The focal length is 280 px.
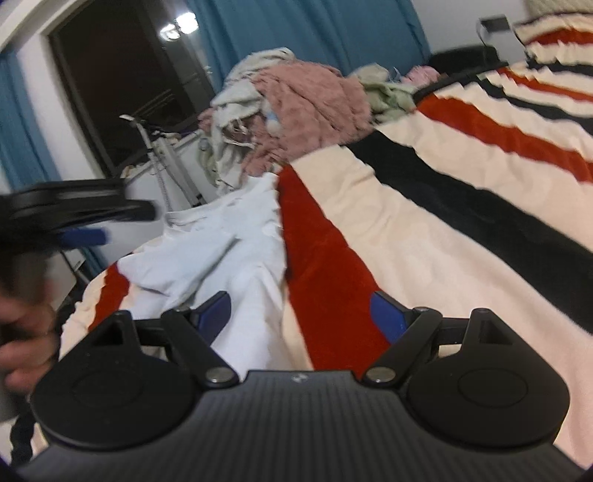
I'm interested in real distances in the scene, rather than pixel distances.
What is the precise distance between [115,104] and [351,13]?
1664 mm

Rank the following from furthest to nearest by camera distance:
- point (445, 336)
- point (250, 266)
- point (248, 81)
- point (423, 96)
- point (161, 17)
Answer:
point (161, 17) > point (248, 81) > point (423, 96) > point (250, 266) > point (445, 336)

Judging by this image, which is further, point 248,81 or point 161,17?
point 161,17

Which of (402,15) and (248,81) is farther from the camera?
(402,15)

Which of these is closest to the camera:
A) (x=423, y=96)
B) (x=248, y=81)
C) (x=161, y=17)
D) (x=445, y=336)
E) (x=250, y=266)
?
(x=445, y=336)

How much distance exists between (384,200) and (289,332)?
233mm

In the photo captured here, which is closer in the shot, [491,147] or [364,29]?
[491,147]

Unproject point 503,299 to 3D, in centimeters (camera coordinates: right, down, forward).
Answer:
(16.4, 5.6, 17.1)

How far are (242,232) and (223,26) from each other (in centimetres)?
148.2

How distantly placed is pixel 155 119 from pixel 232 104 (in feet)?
2.721

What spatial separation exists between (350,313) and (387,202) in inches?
7.46

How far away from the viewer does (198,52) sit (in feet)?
4.638

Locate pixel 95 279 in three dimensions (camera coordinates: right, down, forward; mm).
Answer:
(-518, 127, 539)

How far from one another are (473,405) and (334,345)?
7.00 inches

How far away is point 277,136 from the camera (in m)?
1.097

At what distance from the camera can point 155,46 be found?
1.318m

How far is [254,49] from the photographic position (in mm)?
1327

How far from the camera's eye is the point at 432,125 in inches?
18.67

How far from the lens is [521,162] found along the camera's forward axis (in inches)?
11.50

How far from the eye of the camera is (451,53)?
1208 millimetres

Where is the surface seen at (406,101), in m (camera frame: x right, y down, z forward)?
(0.471, -0.569, 1.060)

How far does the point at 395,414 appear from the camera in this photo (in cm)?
4.4

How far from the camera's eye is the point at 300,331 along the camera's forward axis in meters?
0.235
